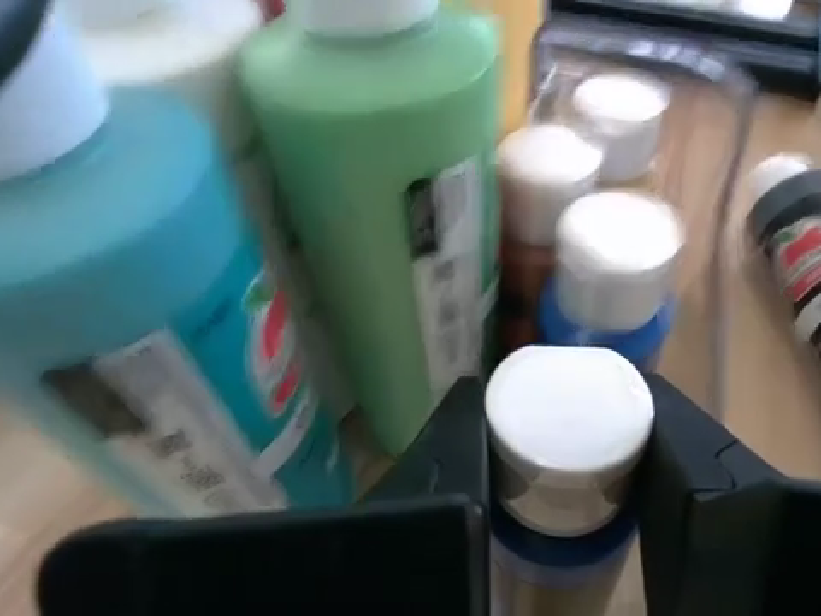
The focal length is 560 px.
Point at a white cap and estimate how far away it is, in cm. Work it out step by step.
Location: (620, 230)
Endpoints: (614, 331), (623, 191)
Span in the image = √((623 − 614)² + (331 − 191)²) = 140 px
Physical span ≈ 3.2 cm
Depth = focal length × physical span ÷ span in the image = 560 × 3.2 ÷ 140 = 12.8 cm
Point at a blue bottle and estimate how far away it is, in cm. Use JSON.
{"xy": [118, 331], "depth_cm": 7.5}
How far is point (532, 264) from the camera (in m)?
0.145
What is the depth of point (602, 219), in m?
0.124
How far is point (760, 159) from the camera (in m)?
0.311
